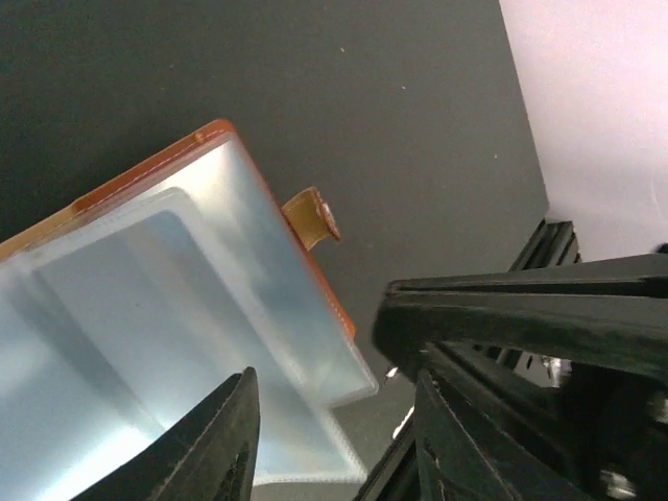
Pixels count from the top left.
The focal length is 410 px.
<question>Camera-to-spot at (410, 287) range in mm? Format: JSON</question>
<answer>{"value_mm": 121}</answer>
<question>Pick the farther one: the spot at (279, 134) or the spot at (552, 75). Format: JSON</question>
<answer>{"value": "spot at (552, 75)"}</answer>
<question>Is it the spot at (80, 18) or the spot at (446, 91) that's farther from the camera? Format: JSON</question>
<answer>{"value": "spot at (446, 91)"}</answer>
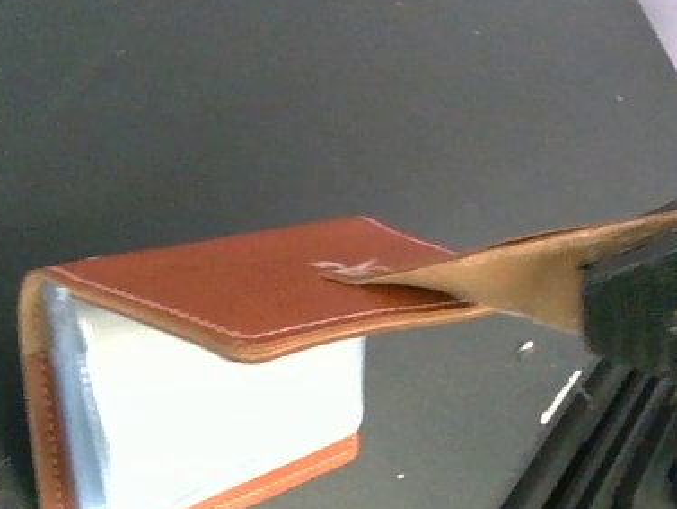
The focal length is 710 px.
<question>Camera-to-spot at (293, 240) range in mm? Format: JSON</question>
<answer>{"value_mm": 183}</answer>
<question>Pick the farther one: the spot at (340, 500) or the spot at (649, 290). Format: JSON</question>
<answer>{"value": "spot at (340, 500)"}</answer>
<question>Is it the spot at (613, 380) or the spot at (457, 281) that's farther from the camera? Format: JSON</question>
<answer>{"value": "spot at (613, 380)"}</answer>
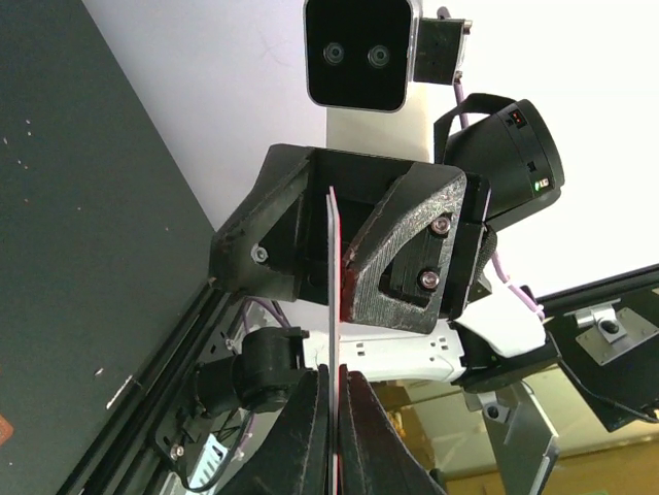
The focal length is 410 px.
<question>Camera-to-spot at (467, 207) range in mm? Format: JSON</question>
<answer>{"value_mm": 175}</answer>
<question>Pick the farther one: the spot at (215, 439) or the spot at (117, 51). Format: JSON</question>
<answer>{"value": "spot at (117, 51)"}</answer>
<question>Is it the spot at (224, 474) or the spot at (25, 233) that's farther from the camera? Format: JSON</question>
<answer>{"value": "spot at (224, 474)"}</answer>
